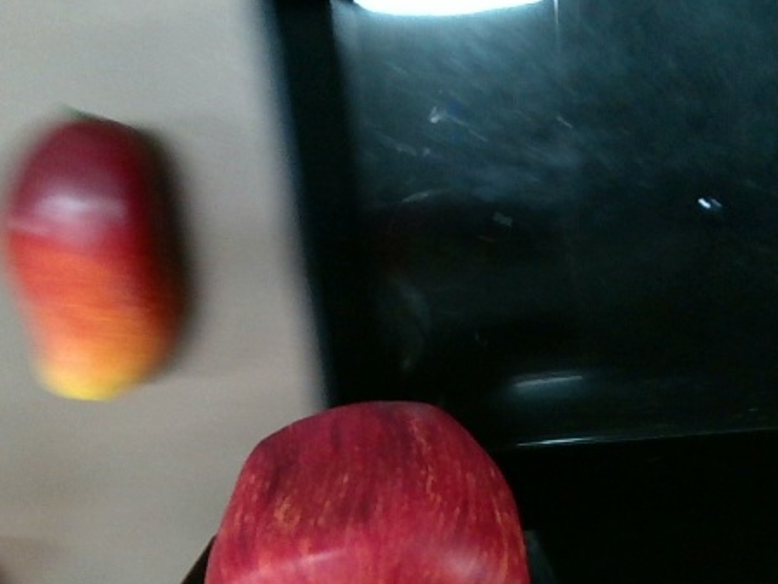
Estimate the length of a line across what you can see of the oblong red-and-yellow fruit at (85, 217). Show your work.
Actual size ≈ 11.2 cm
Edges: (63, 122), (125, 389)
Size in the image = √((125 - 63)² + (389 - 122)²) = 274 px
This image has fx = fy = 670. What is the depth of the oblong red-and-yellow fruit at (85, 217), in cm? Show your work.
Depth = focal length · actual size / size in the image = 670 · 11.2 / 274 = 27.4 cm
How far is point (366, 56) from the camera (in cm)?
27.6
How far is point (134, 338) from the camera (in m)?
0.276
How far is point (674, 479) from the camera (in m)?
0.298
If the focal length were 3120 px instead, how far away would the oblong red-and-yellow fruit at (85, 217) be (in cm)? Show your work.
Depth = focal length · actual size / size in the image = 3120 · 11.2 / 274 = 127.5 cm
